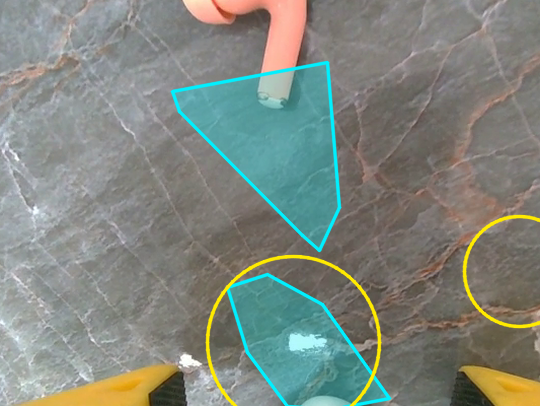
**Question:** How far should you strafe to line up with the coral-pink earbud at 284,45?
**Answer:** left: 6 millimetres

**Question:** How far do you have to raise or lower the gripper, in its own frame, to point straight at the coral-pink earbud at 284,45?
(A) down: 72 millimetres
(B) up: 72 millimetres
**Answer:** B

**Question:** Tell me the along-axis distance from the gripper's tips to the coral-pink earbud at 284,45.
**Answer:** 13 millimetres

